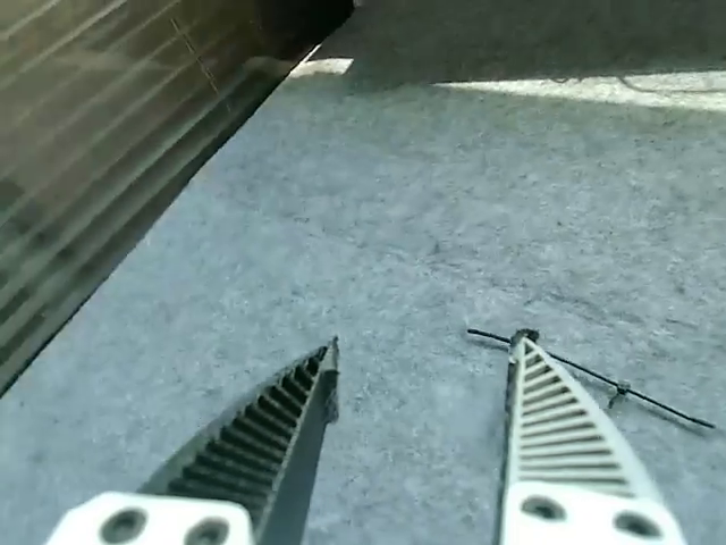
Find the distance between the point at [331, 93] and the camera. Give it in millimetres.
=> 459
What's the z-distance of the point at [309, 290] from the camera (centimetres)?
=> 32.8
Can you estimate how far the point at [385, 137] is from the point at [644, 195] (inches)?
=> 7.4
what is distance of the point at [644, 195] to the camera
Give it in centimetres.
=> 27.6
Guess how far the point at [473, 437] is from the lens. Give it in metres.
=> 0.234
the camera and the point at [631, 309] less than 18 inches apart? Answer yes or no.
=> Yes
